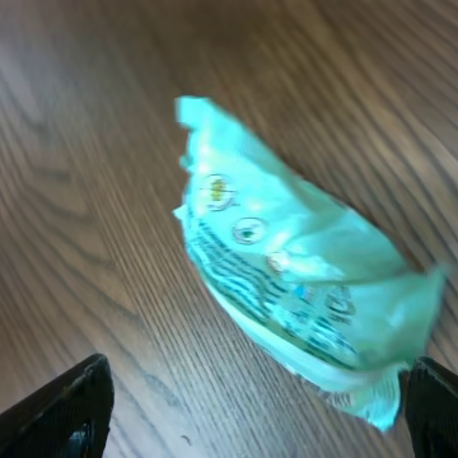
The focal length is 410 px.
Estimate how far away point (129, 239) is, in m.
0.221
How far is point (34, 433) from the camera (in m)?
0.064
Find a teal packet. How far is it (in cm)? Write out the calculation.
Location: (309, 279)
Edge pixels: (239, 325), (331, 197)
Size in pixels = sqrt((331 - 239)**2 + (325 - 197)**2) = 158 px
Actual size ~ 5.7 cm
Distance from the camera = focal length * actual size / size in pixels = 410 * 5.7 / 158 = 14.8 cm
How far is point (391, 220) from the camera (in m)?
0.174
